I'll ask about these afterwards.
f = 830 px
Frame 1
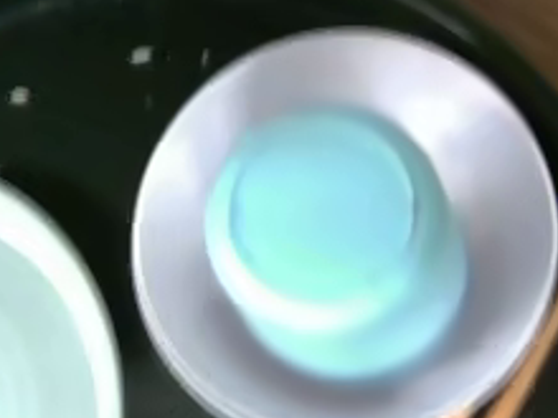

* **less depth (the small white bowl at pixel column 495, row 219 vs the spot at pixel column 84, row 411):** The small white bowl at pixel column 495, row 219.
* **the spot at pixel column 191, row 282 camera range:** 24.4 centimetres.
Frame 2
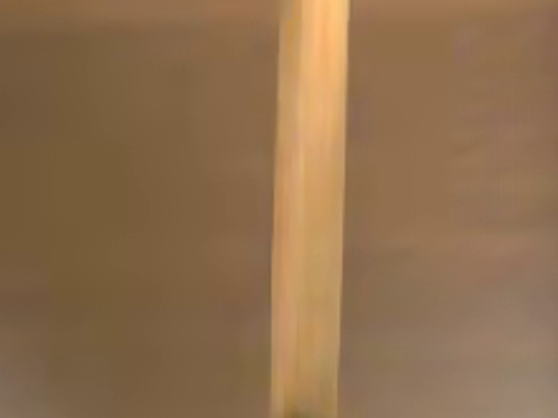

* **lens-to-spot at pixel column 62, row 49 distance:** 33.5 centimetres.
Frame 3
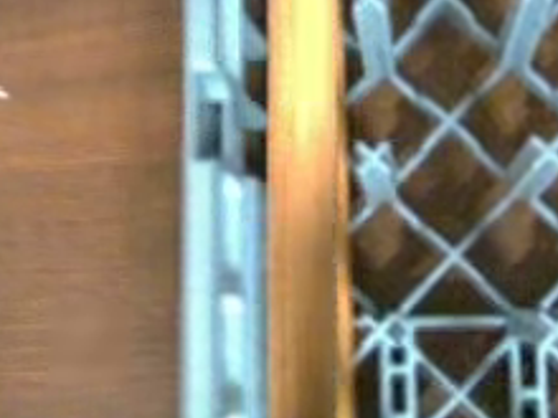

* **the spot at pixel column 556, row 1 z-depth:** 34.4 centimetres.
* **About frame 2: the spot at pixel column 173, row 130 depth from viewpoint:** 33.2 centimetres.
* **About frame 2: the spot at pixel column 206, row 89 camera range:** 33.1 centimetres.
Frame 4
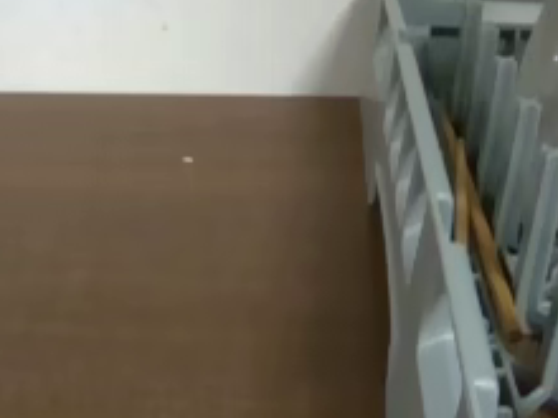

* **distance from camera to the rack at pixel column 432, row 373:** 25.1 centimetres.
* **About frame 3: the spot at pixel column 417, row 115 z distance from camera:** 35.1 centimetres.
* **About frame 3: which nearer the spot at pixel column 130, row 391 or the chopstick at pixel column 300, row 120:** The chopstick at pixel column 300, row 120.
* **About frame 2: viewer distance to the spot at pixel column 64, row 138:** 33.5 centimetres.
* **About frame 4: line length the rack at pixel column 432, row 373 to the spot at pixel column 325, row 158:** 29.9 centimetres.
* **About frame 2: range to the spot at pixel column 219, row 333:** 33.0 centimetres.
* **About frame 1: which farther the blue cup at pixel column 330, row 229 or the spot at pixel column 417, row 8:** The spot at pixel column 417, row 8.
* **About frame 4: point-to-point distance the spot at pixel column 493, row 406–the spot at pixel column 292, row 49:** 43.3 centimetres.
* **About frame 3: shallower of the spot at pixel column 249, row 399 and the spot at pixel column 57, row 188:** The spot at pixel column 249, row 399.
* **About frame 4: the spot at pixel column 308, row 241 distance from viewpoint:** 45.4 centimetres.
